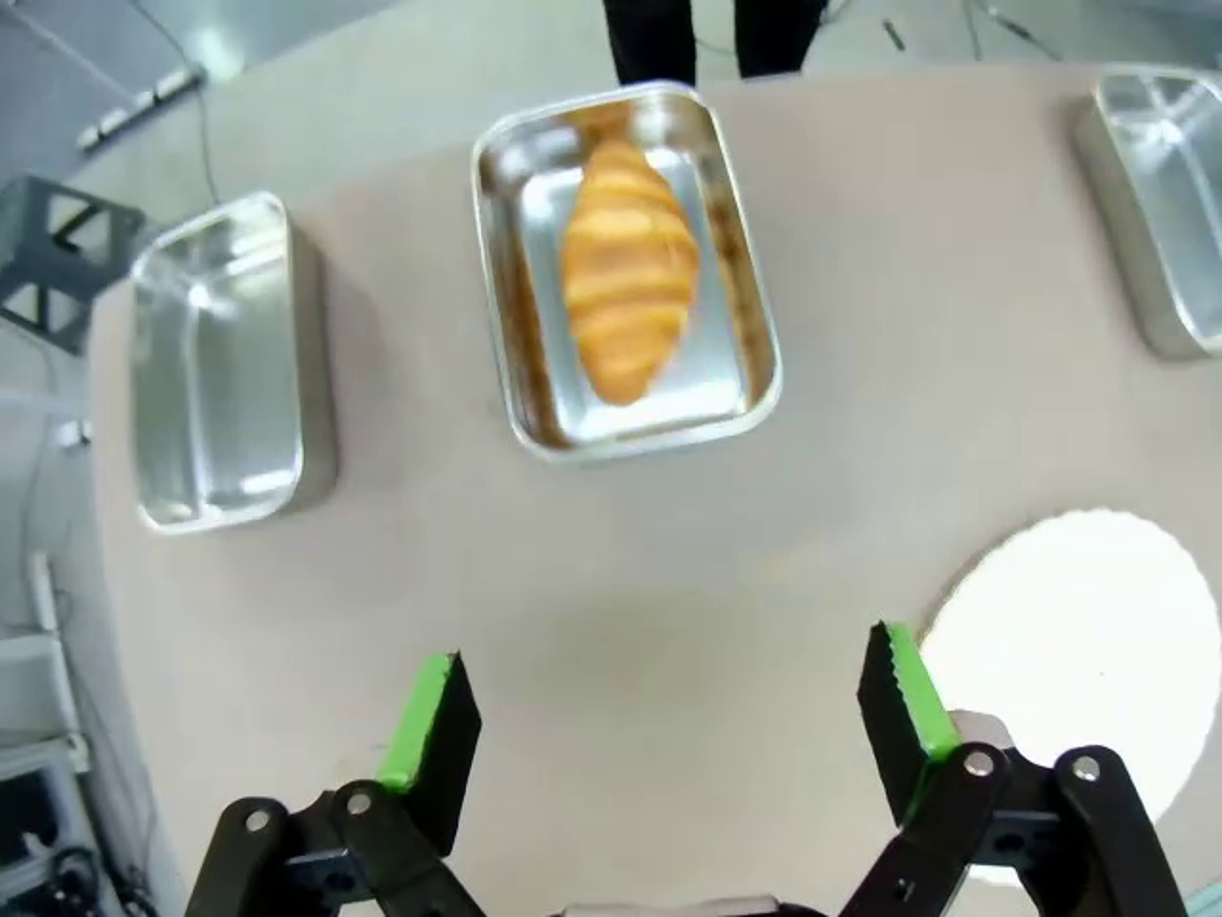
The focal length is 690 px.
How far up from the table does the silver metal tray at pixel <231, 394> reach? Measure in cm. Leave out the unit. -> 5.5
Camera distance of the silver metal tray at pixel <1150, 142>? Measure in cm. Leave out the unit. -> 33.0
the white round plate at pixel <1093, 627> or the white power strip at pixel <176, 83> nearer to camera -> white round plate
